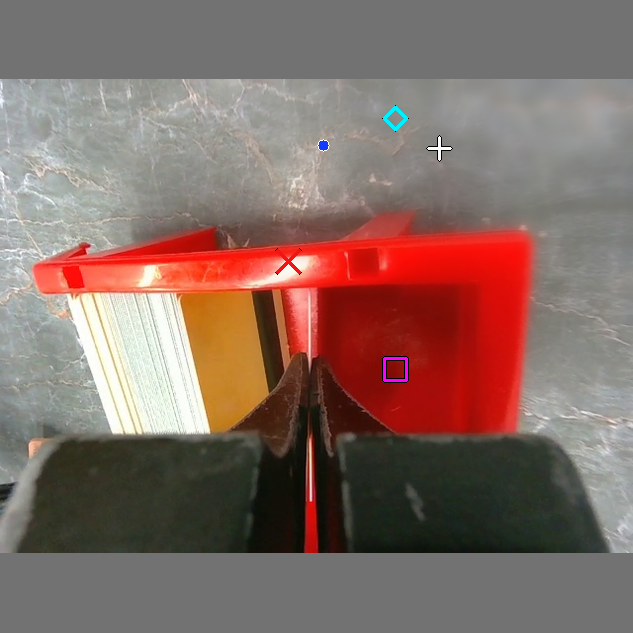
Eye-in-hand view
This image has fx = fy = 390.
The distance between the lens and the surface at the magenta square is 174 millimeters.
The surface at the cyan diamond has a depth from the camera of 147 millimeters.
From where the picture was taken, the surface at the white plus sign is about 146 millimeters away.
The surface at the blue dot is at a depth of 158 millimeters.
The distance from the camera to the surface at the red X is 96 millimeters.
